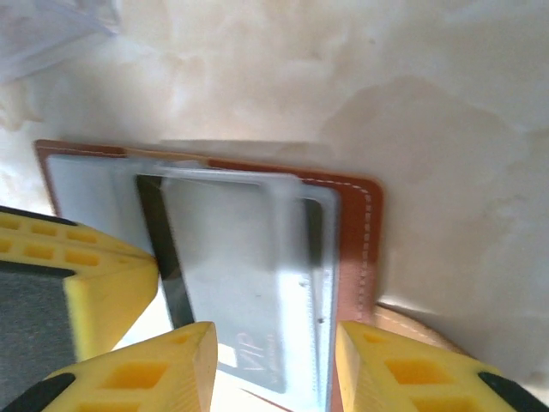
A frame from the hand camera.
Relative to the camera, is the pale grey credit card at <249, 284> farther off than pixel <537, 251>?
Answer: Yes.
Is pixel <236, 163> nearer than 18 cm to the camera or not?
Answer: Yes.
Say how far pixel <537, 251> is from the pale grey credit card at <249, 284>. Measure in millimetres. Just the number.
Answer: 82
